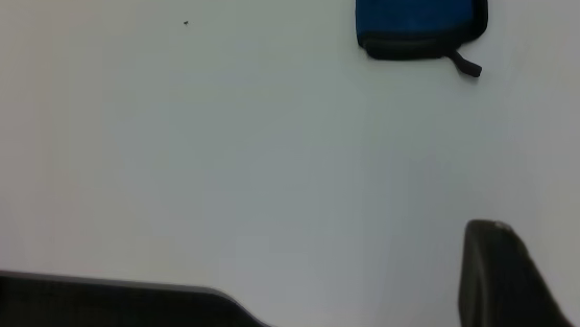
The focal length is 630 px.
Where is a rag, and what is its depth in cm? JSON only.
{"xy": [420, 1], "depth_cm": 57.7}
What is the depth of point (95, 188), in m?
0.51
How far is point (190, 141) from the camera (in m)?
0.53
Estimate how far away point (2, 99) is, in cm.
56.2
